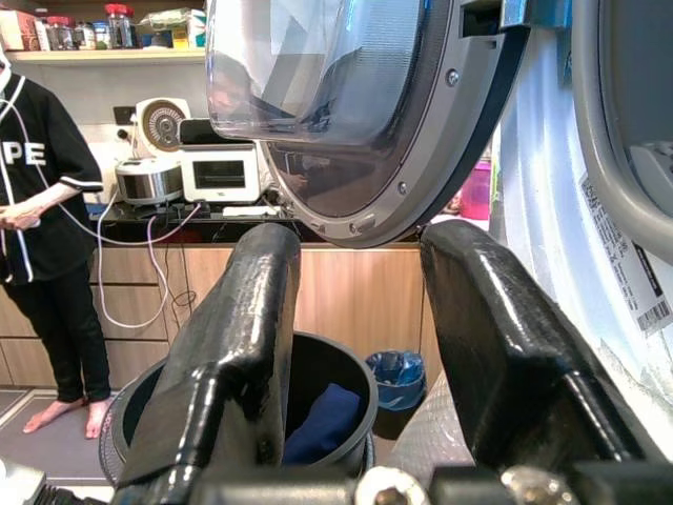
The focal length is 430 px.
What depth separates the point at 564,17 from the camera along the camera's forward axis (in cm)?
23.7

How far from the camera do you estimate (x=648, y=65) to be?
211mm

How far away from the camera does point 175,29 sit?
1345 millimetres

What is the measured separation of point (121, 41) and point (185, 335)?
1.598m

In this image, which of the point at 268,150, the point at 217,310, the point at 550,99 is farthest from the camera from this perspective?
the point at 268,150

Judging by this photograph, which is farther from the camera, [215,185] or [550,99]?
[215,185]

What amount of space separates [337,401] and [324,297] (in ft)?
2.443

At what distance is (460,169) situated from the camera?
298 mm

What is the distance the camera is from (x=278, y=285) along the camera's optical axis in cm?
6.9

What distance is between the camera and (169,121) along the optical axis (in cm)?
135.6

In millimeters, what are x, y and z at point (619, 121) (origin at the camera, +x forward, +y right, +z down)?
(208, 146, -60)

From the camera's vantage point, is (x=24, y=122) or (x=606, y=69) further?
(x=24, y=122)

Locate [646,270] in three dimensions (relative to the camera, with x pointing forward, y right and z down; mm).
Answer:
(182, 141, 13)

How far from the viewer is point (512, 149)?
275 mm

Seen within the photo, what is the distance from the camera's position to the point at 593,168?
0.206m

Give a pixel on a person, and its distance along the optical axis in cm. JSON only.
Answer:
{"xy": [41, 211], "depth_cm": 114.5}

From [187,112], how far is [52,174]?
428mm

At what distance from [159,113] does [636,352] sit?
1.434 m
